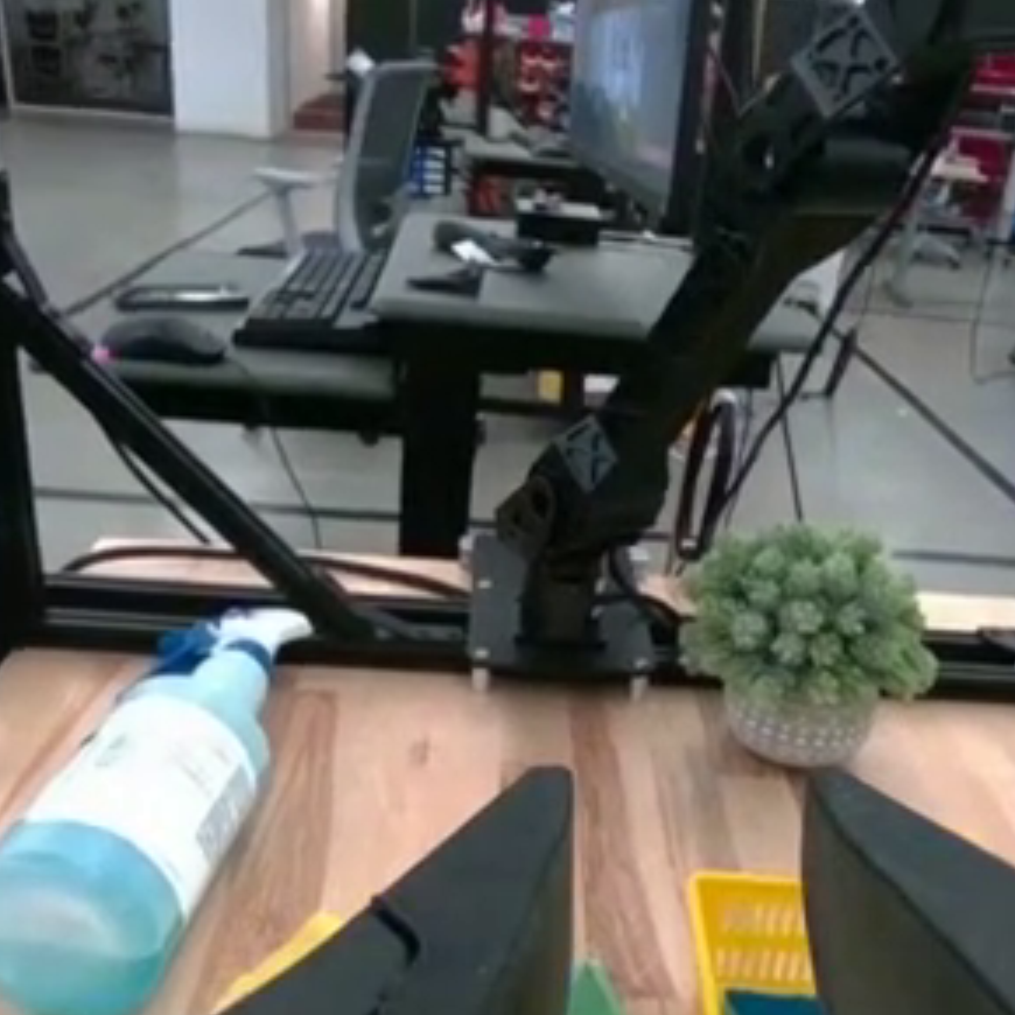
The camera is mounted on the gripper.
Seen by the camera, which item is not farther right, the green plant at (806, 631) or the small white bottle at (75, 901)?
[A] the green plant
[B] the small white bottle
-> B
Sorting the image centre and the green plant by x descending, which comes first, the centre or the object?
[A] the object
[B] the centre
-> A
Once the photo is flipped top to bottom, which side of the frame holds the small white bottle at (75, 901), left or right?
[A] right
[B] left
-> B
